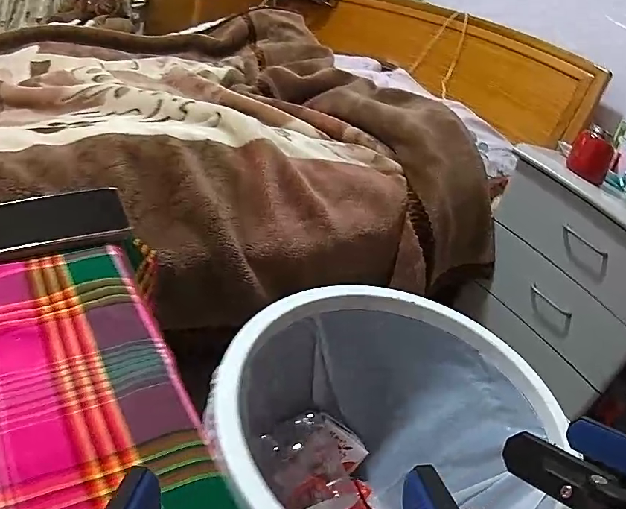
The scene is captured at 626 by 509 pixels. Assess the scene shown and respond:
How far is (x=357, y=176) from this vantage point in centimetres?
74.7

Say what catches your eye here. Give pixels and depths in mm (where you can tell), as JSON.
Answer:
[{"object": "phone", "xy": [38, 225], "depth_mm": 318}, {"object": "clear cola bottle", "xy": [328, 501]}, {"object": "white bin", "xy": [483, 344], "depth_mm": 332}, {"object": "brown blanket", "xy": [141, 128], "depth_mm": 622}, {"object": "plaid cloth", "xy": [30, 396], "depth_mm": 200}]

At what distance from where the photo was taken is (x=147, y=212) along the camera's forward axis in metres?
0.55

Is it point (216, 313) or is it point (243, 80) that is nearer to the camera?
point (216, 313)

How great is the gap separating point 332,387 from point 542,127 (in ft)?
3.36

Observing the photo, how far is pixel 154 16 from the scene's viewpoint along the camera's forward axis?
2090 mm

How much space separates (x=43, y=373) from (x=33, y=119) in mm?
705

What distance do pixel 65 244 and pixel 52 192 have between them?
20.6 centimetres

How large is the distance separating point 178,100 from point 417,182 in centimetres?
43.0

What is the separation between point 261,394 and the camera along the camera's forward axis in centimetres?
29.9

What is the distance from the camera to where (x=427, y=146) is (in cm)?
77.1

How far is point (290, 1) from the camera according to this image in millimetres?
1716

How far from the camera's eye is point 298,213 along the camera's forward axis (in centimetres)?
66.3

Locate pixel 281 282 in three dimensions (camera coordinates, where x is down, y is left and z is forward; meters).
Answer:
(0.039, 0.044, 0.644)

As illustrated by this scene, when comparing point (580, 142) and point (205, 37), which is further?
point (205, 37)

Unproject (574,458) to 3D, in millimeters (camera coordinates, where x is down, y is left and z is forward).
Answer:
(71, -101, 141)

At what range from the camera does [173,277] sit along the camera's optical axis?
549 millimetres

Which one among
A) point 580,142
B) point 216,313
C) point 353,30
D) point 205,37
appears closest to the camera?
point 216,313
